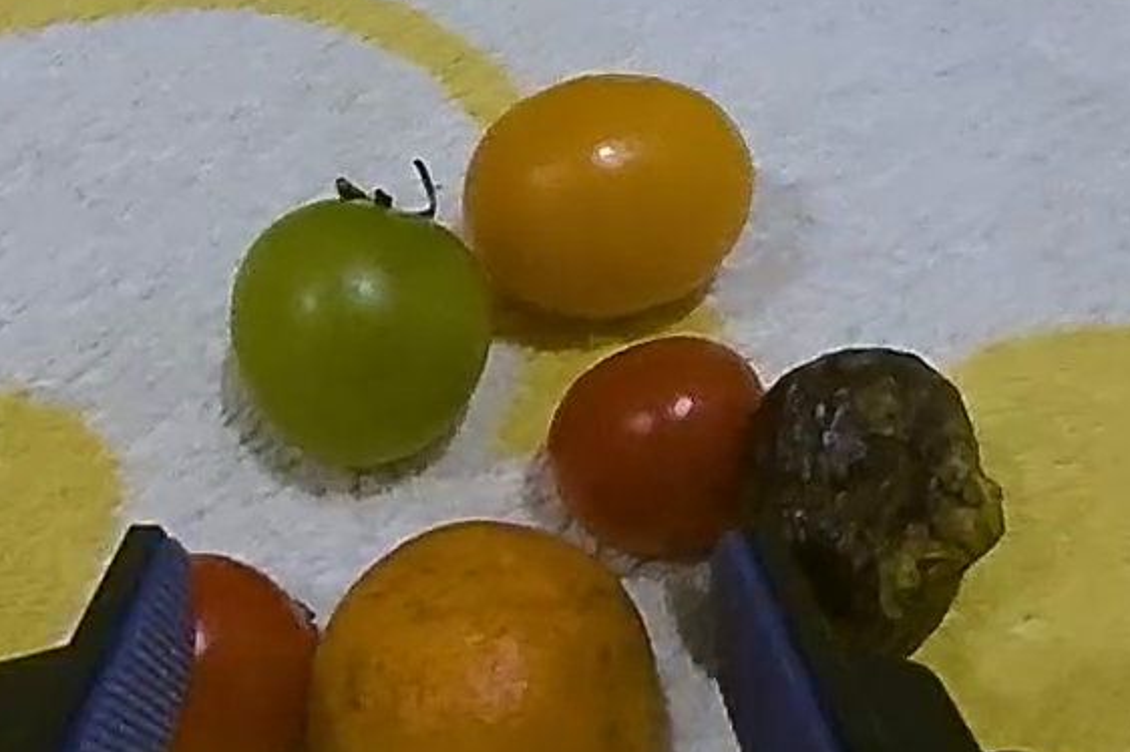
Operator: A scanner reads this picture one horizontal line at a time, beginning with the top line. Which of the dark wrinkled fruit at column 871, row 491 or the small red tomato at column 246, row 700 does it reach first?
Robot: the dark wrinkled fruit
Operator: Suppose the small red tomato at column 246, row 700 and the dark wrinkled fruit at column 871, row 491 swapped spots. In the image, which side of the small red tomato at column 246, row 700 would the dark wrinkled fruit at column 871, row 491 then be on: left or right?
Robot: left
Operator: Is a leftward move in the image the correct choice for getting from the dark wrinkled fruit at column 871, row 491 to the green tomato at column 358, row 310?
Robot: yes
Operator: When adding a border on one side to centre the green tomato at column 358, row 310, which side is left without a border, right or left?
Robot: right
